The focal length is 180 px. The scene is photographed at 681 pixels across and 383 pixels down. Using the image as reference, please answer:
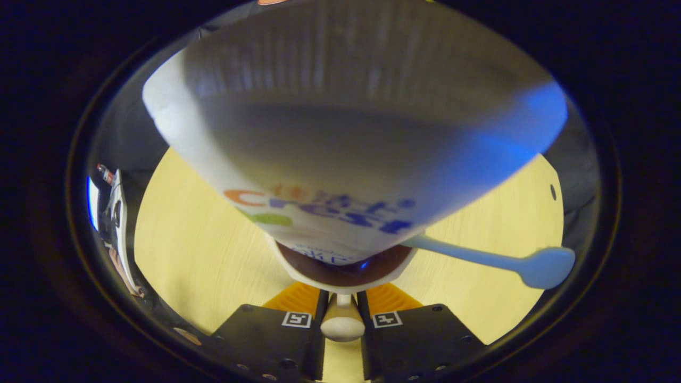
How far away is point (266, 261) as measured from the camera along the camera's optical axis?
0.170 m

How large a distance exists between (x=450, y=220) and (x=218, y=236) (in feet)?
0.988

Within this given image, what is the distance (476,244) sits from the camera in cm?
17.1

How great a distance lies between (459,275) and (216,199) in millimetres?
349

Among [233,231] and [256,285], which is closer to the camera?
[256,285]

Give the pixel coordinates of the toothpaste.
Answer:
(346, 159)

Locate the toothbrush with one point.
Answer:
(495,260)

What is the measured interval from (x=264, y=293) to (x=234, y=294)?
0.152 ft

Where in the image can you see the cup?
[346,276]

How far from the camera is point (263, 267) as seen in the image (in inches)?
6.57

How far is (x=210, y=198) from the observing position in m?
0.192

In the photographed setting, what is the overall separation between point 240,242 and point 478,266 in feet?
1.045

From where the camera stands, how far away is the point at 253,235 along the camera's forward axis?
0.178 metres

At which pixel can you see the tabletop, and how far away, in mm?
(202, 239), 172 mm

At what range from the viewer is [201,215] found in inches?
7.23

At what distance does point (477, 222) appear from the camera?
0.180 m

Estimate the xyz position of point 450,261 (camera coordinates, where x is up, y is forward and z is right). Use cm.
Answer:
(-9.2, 16.7, 13.5)

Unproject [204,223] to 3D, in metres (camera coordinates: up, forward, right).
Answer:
(-0.043, 0.180, -0.196)

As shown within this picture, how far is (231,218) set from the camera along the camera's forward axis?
184 millimetres
